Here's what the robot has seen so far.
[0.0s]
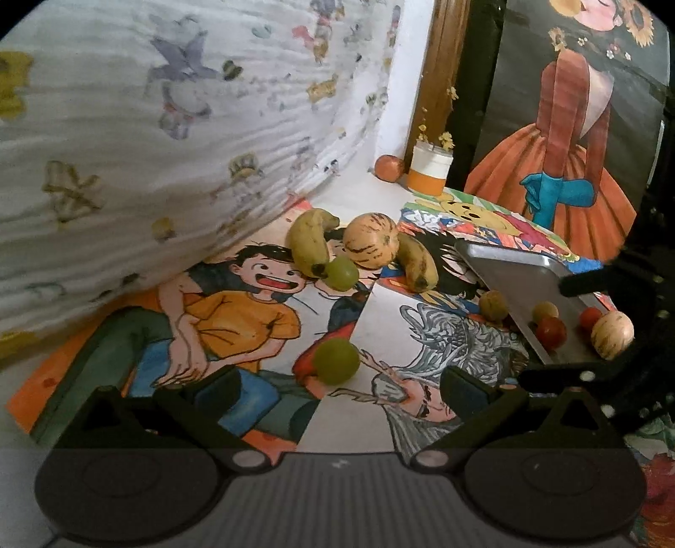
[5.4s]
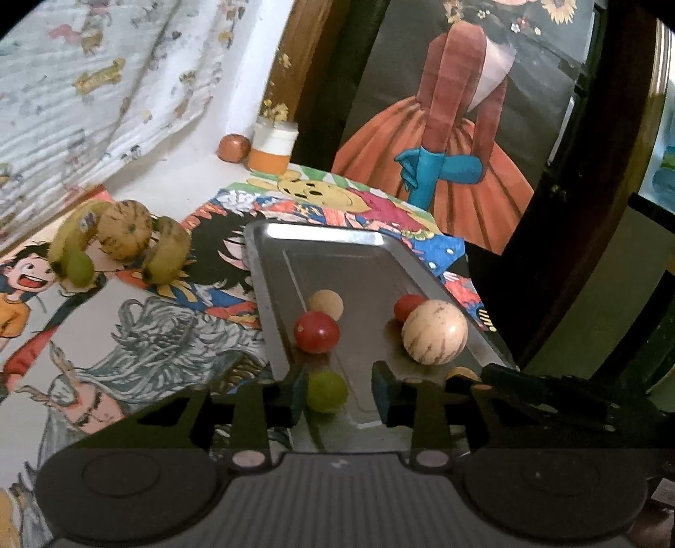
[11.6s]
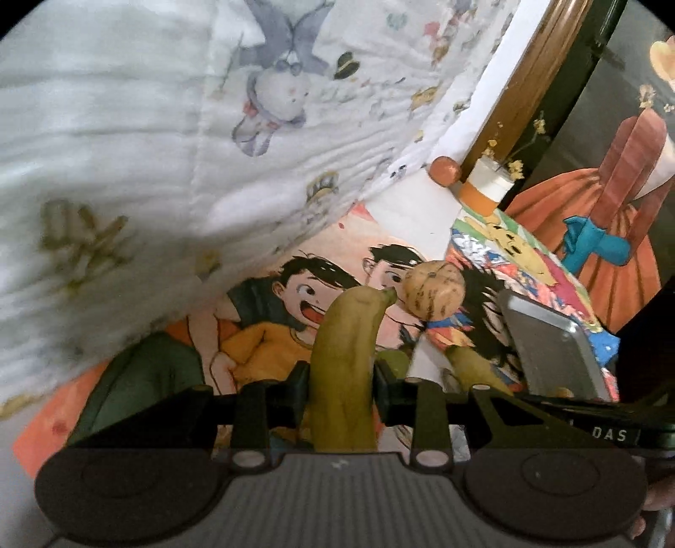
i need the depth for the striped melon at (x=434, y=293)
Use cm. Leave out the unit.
24.5
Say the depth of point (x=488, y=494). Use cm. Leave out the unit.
4.5
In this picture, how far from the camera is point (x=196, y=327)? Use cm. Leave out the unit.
17.0
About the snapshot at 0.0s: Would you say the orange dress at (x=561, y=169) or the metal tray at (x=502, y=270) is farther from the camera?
orange dress
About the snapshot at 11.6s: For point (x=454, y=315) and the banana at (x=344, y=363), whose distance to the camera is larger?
point (x=454, y=315)
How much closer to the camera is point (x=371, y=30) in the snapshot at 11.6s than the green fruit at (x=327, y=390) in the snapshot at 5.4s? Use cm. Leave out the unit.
7.2
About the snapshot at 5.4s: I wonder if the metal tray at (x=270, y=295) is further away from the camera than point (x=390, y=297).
No
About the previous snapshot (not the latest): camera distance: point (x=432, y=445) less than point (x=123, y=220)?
Yes
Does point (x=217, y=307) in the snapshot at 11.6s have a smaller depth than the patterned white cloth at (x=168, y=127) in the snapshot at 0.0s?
No
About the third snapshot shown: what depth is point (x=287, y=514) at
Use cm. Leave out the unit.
4.3
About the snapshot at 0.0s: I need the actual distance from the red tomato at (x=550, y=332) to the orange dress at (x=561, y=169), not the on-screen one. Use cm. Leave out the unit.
76.2
